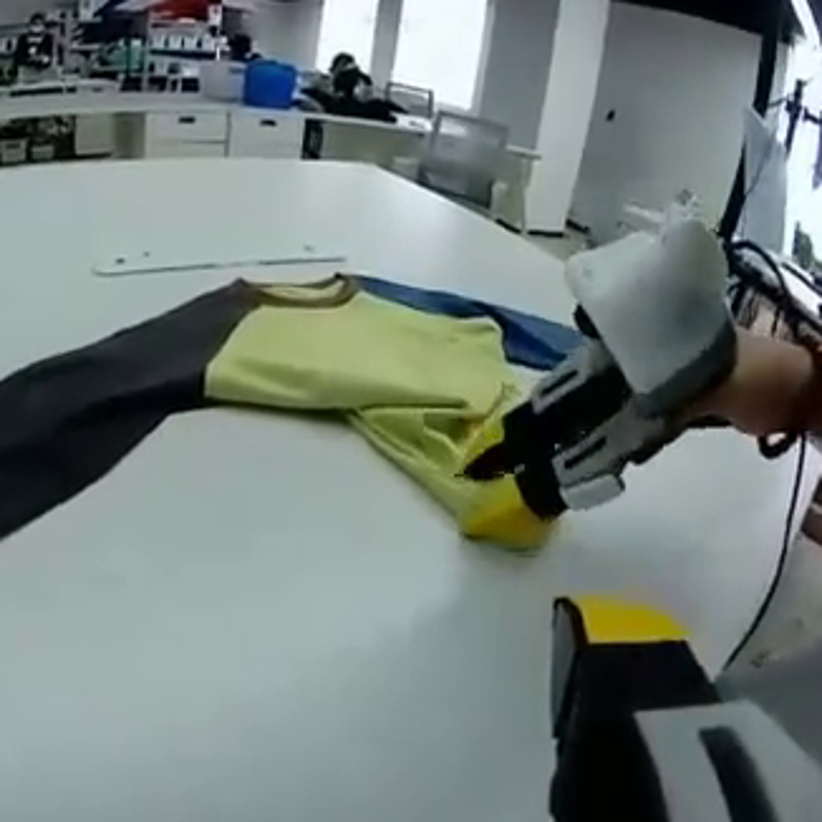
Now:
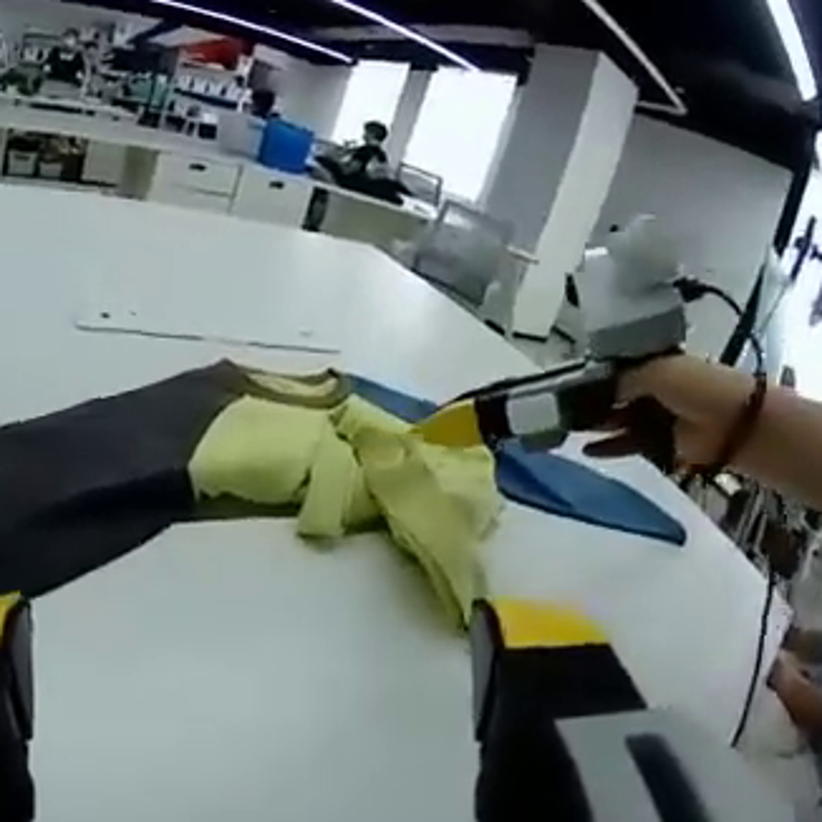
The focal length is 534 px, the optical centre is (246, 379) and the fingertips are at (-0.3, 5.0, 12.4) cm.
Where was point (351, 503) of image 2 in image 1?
[370, 388]
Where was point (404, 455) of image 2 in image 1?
[417, 341]
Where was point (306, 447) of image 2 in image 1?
[321, 344]
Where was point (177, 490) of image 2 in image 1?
[203, 389]
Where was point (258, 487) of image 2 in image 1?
[279, 383]
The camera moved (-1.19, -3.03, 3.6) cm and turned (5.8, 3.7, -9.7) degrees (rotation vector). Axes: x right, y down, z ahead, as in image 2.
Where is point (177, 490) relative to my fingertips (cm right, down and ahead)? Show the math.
In image 1: (203, 389)
Lens distortion: small
With the camera's turn undone = (203, 389) rotated by (-5.8, -3.7, 9.7) degrees = (162, 433)
Disparity in y = 433 - 490 = -57 px
Pixels from centre = 433 - 379 = 54 px
Depth = (focal length * move down - pixels from centre * move ahead) / disparity = (534 * (-3.03) - 54 * 3.6) / (-57) = (-1618.02 - 194.4) / (-57) = -1812.42 / (-57) = 31.8 cm
Right of the camera = (x - centre x) * depth / focal length = (177 - 246) * 31.8 / 534 = -4.1 cm
Down from the camera = (y - centre y) * depth / focal length = (490 - 379) * 31.8 / 534 = 6.6 cm
From the fingertips = (right, down, depth) - fingertips = (-4.1, 6.6, 31.8) - (-0.3, 5.0, 12.4) = (-3.8, 1.6, 19.4) cm
Would the fingertips close on that exact spot? no
